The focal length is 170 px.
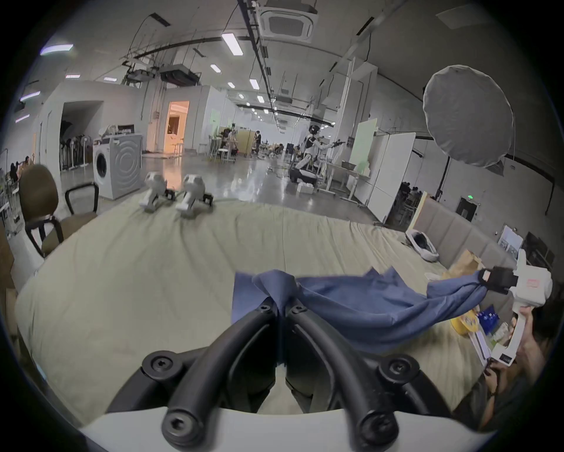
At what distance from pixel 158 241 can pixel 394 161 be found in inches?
138.25

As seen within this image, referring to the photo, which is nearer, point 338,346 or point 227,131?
point 338,346

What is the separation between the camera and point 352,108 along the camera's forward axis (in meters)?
4.559

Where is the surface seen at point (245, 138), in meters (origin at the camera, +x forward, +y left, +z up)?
(6.123, 1.497, 3.627)

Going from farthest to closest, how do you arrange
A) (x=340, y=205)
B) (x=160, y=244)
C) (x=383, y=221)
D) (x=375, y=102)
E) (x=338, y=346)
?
(x=375, y=102)
(x=340, y=205)
(x=383, y=221)
(x=160, y=244)
(x=338, y=346)

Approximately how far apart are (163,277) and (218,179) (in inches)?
127.01

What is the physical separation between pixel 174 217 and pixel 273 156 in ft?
21.461

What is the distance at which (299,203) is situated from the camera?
9.455ft

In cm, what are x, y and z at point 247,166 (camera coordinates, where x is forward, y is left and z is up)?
(504.1, 110.2, 192.8)

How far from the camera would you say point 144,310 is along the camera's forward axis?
26.7cm

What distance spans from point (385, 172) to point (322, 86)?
5441 millimetres

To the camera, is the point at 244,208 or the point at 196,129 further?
the point at 196,129

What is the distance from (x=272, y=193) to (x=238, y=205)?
218.8 cm

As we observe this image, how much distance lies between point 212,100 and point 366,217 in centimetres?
689.5

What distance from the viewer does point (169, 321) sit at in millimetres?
272

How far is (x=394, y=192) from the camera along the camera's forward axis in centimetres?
246.9

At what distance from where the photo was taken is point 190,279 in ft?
1.307

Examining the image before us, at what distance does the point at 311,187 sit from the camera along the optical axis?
11.221 feet

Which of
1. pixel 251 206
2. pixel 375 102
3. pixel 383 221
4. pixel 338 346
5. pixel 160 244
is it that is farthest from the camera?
pixel 375 102

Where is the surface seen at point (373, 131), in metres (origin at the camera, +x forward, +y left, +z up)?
(3.179, -2.176, 2.284)

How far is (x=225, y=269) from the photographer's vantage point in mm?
470

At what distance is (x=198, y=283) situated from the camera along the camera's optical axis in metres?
0.394

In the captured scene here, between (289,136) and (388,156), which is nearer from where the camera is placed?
(388,156)
